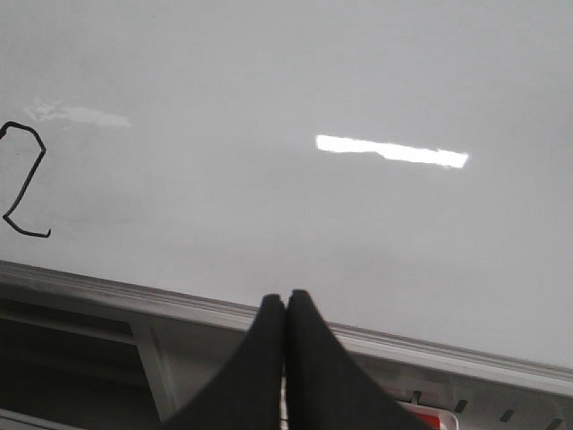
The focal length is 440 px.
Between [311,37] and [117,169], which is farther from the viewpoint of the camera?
[117,169]

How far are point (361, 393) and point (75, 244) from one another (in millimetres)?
324

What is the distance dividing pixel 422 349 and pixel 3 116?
0.35 m

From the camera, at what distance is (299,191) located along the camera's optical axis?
304 millimetres

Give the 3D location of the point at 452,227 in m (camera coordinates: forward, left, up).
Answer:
(0.290, -0.107, -0.015)

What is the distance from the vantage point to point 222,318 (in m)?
0.32

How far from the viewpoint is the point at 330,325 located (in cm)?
31.4

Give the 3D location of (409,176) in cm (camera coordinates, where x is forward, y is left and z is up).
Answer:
(28.9, -7.9, 1.9)

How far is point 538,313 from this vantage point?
0.29 meters

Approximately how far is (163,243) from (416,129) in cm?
19.8

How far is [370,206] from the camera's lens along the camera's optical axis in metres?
0.30

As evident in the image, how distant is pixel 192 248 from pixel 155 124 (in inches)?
3.69

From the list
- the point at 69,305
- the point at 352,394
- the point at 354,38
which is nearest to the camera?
the point at 352,394

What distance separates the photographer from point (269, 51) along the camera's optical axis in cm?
29.3

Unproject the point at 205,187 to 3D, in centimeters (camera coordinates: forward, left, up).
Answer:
(31.7, 6.1, 1.3)

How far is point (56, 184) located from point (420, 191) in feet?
0.88

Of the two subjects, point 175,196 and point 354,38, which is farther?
point 175,196

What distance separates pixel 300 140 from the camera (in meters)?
0.30

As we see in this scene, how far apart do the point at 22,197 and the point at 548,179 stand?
0.38 meters

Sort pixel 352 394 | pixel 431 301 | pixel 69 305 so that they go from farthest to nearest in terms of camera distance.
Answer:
pixel 69 305 → pixel 431 301 → pixel 352 394

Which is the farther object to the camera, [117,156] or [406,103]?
[117,156]

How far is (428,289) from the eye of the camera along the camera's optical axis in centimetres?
30.0

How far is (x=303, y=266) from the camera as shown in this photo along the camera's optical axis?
0.31 metres
